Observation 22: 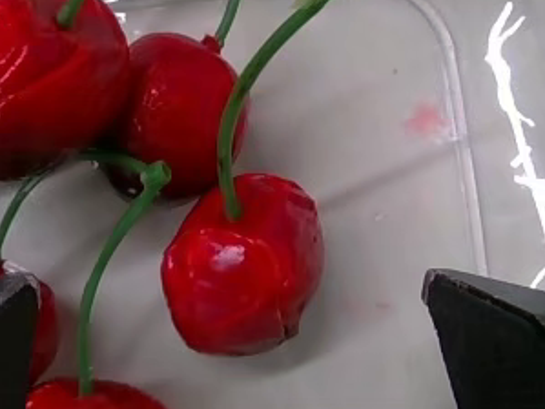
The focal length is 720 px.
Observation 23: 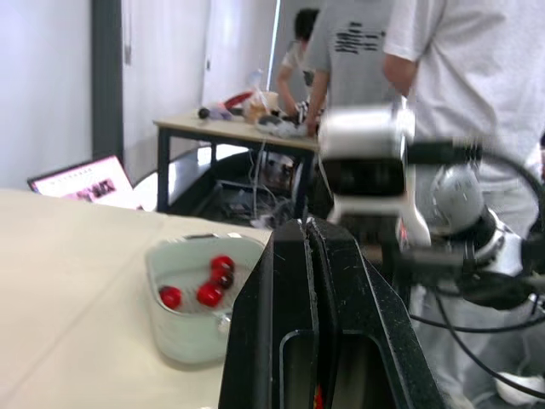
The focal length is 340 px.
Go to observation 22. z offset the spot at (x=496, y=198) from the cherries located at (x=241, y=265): 0.033 meters
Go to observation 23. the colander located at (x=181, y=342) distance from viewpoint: 0.311 meters
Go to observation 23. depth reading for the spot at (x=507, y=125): 0.807 meters
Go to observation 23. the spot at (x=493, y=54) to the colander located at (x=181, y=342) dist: 0.889 meters
